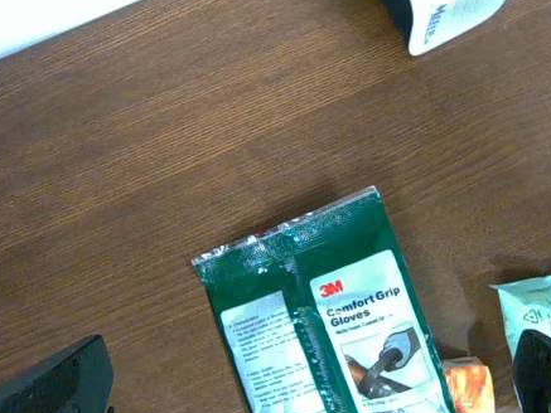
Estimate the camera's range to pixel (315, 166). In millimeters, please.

314

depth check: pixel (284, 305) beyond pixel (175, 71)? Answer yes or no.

no

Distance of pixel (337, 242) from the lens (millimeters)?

276

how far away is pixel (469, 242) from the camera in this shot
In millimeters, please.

294

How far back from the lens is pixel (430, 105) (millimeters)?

312

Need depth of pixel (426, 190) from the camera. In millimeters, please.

303

